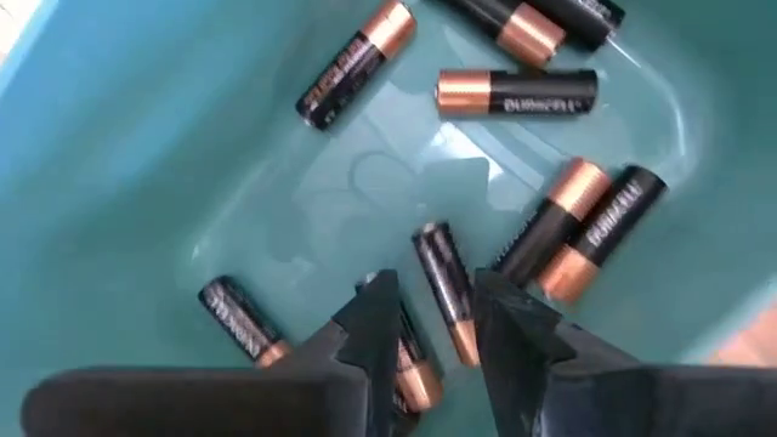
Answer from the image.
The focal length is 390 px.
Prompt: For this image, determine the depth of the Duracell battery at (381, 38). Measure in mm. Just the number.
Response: 127

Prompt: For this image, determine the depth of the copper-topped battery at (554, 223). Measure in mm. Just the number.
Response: 124

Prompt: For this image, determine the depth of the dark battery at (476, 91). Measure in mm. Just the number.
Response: 123

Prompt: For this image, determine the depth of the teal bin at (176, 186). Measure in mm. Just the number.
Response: 130

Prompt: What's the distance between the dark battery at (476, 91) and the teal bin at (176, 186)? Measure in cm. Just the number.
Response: 10.2

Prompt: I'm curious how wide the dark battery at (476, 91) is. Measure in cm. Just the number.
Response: 1.2

